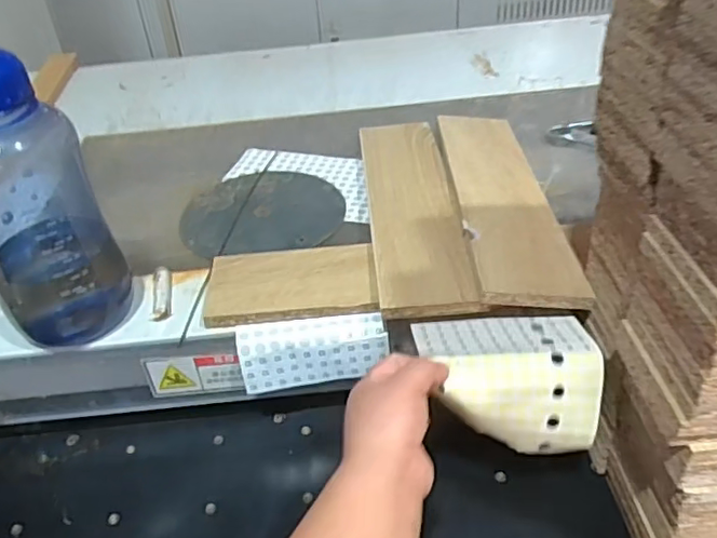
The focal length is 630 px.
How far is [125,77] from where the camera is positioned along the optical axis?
1.07m

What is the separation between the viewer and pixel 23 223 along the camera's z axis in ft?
1.84

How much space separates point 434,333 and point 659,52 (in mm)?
259

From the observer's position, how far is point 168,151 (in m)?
0.83

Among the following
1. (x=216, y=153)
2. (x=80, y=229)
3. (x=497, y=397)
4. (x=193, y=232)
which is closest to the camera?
(x=497, y=397)

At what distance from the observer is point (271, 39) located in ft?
7.72

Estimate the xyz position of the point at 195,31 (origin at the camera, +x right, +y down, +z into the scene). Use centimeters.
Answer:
(-59.3, -86.4, 230.0)

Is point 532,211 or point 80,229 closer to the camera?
point 80,229

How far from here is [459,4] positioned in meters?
2.28

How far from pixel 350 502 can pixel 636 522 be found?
0.25m

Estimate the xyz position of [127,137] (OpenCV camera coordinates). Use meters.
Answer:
(-0.313, -0.178, 0.854)

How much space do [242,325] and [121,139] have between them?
428 mm

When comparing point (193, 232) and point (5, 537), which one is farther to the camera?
point (193, 232)

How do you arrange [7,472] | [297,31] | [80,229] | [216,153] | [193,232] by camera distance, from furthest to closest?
1. [297,31]
2. [216,153]
3. [193,232]
4. [7,472]
5. [80,229]

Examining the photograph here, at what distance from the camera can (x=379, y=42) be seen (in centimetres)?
110.1

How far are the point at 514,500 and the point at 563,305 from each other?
16.8 cm

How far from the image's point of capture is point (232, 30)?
2324mm

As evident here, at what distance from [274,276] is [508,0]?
201.6cm

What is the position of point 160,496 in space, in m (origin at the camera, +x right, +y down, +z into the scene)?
(-0.174, 0.200, 0.554)

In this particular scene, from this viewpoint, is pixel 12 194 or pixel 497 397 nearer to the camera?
pixel 497 397

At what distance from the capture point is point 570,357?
1.559 ft

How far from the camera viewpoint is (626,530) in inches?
19.74

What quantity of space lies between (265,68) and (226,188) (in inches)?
14.95
